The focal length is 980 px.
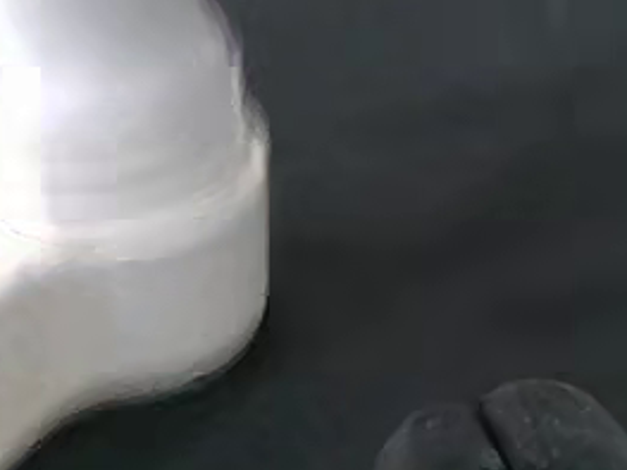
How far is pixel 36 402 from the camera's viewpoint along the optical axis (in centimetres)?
21.0

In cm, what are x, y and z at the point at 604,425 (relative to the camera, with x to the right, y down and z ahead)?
(2.5, 1.6, 8.0)

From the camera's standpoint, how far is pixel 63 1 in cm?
18.7

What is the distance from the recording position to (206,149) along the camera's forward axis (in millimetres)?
210

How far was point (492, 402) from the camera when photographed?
0.299 feet

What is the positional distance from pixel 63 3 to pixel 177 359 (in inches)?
3.38

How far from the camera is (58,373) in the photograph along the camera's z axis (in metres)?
0.213

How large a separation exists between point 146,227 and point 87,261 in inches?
0.55

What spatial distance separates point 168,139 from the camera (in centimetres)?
20.2

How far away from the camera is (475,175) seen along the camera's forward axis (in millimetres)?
311

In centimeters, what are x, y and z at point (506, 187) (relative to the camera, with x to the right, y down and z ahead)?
(6.1, -1.5, 30.6)

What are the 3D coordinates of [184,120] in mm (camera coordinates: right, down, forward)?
(-25, -23, 204)

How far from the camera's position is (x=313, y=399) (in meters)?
0.237

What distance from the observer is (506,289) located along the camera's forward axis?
26.5 centimetres

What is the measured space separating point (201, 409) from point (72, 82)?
3.27 inches

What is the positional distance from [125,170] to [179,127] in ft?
0.047
